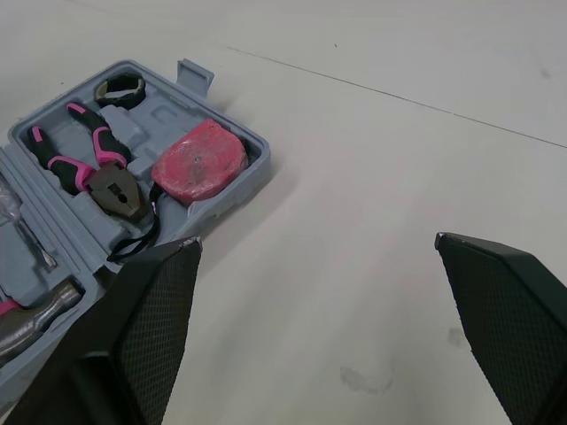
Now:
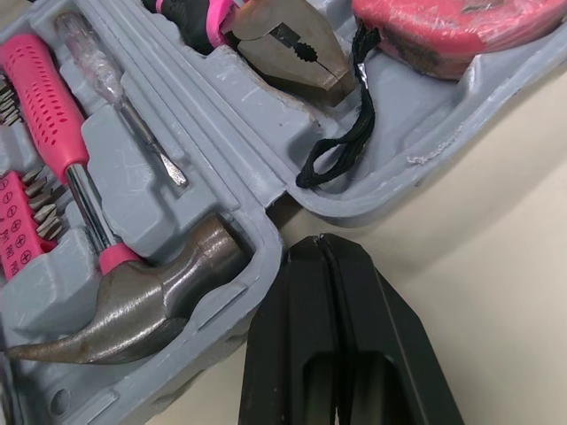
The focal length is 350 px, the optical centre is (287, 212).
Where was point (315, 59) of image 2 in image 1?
[126, 202]
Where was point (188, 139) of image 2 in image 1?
[57, 241]
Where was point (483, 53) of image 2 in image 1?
[195, 200]
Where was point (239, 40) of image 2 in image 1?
[92, 189]
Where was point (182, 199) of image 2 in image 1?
[52, 273]
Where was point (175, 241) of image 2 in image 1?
[46, 295]
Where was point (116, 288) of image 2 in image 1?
[4, 323]
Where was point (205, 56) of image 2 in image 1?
[73, 196]
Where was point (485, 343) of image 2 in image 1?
[192, 325]
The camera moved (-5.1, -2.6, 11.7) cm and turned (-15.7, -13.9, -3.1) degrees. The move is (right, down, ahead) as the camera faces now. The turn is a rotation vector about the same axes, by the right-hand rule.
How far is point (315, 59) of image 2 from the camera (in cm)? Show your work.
In image 1: (126, 202)
Lens distortion: small
Without the rotation = (126, 202) rotated by (15.7, 13.9, 3.1) degrees = (219, 101)
Disparity in x = 219 − 315 = -96 px
Pixels from centre = 219 − 287 = -68 px
Depth = (focal length × move right − pixels from centre × move ahead) ÷ disparity = (350 × (-5.1) − (-68) × 11.7) ÷ (-96) = (-1785 − (-795.6)) ÷ (-96) = -989.4 ÷ (-96) = 10.3 cm
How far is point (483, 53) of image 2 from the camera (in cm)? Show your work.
In image 1: (195, 200)
Lens distortion: small
Without the rotation = (195, 200) rotated by (15.7, 13.9, 3.1) degrees = (284, 99)
Disparity in x = 284 − 483 = -199 px
Pixels from centre = 284 − 287 = -3 px
Depth = (focal length × move right − pixels from centre × move ahead) ÷ disparity = (350 × (-5.1) − (-3) × 11.7) ÷ (-199) = (-1785 − (-35.1)) ÷ (-199) = -1749.9 ÷ (-199) = 8.8 cm
